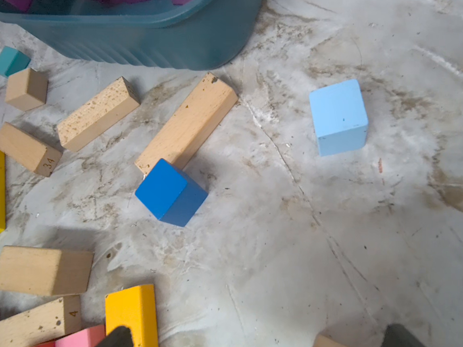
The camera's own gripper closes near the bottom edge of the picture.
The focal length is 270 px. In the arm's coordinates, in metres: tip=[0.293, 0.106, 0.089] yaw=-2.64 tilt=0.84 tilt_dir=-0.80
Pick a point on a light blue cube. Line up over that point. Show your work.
Light blue cube: at (13, 61)
Where the gripper would land: (295, 318)
Offset right in the image ≈ -0.293 m
Offset up in the image ≈ 0.228 m
Image right, in the arm's axes = (cos(yaw), sin(yaw)) = (cos(-2.64), sin(-2.64)) = (-0.877, -0.481)
Image up, in the arm's axes = (-sin(yaw), cos(yaw)) = (0.481, -0.877)
Move = offset right × image right + offset up × image up = -0.293 × (-0.877, -0.481) + 0.228 × (0.481, -0.877) = (0.367, -0.059) m
Target = tip + move = (0.293, 0.106) + (0.367, -0.059) = (0.660, 0.047) m
Length of the move = √(0.367² + (-0.059)²) = 0.372 m
Lined up before the move (within 0.02 m)? 0.372 ≥ 0.02, so no
